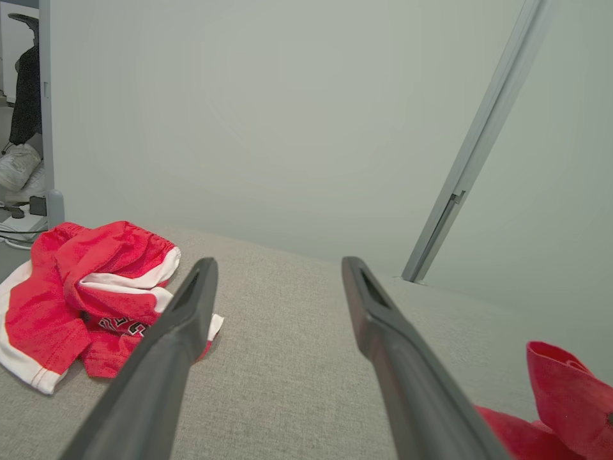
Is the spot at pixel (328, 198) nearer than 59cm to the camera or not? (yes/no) no
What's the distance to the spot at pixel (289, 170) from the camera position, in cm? About 74.3cm from the camera.
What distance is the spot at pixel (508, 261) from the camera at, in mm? The depth is 827mm.
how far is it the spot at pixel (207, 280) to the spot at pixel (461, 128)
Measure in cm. Best guess: 76.0cm.
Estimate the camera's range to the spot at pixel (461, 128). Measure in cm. The depth is 71.1cm.
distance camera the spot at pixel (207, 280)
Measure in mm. I'd say 92mm.
